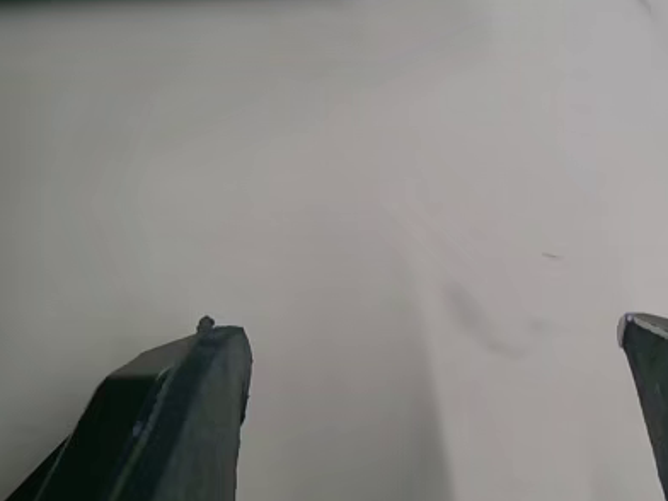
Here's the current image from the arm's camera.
(1) Which lies at a shorter distance from the camera: the point at column 493, row 355 or the point at column 397, row 467?
Solution: point at column 397, row 467
(2) Quick one: depth of the point at column 183, row 455? Report lengths in cm. No need to be exact. Leave out the unit.
Solution: 7
(3) What's the distance from my viewpoint to the point at column 403, row 397? Report lengths in cm. No need to be exact. Leave out the unit.
Solution: 13
(4) Checking: how far is the point at column 450, row 377 from my camera right now? Report lengths in cm. No need to be exact. Leave out the unit.
Solution: 14
(5) Camera distance of the point at column 370, row 338? Report lengths in cm. No need to be exact. Leave out the unit.
Solution: 14
(6) What's the spatial distance between the point at column 459, row 273 and the point at column 450, row 377? Report lengths in cm. No need to be exact. Leave out the unit.
Solution: 3
(7) How far is the point at column 459, row 273 from me, looking through this camera? Report lengths in cm. No need to be exact. Leave out the unit.
Solution: 16
(8) Any idea how far the point at column 493, row 355 is from the point at column 397, row 467? Report lengths in cm. No need to be exact. Leave out the unit.
Solution: 4
